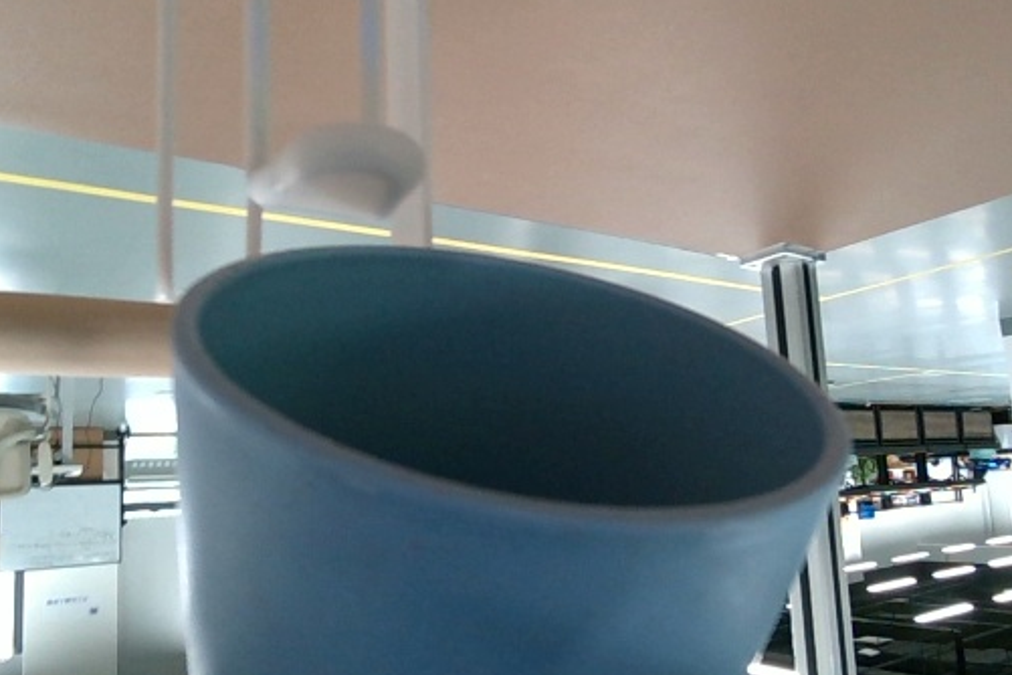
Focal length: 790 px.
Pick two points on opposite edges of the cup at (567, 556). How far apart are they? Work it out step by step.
True size ≈ 6.8 cm
Endpoints: (182, 556), (802, 556)
Size in pixels = 802 - 182 = 620 px
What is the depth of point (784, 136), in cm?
47.0
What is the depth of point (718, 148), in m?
0.481
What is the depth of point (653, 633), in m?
0.076
